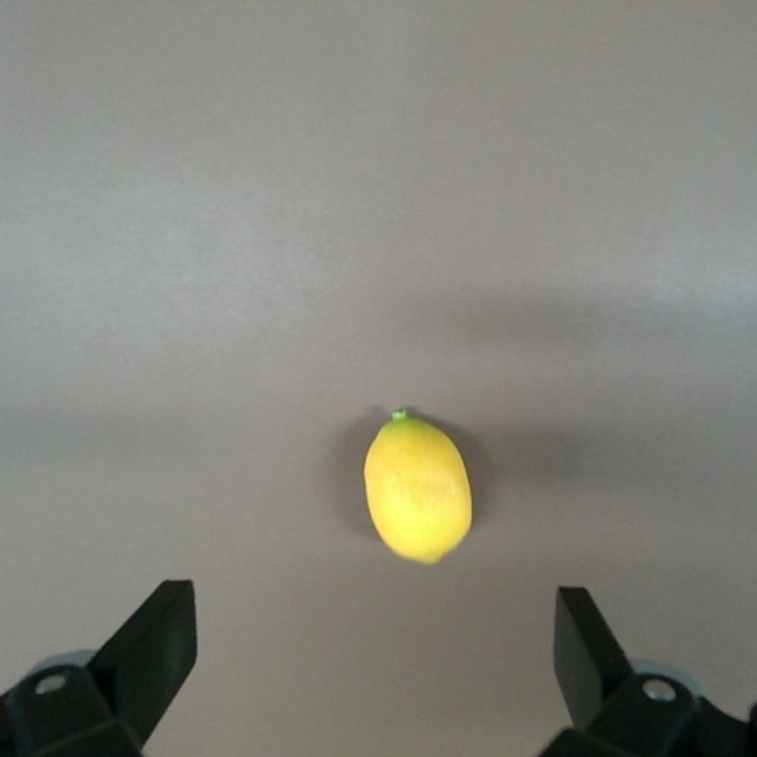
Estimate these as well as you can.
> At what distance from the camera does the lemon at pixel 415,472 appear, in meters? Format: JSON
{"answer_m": 0.355}
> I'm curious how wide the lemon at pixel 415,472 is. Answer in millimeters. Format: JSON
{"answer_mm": 61}
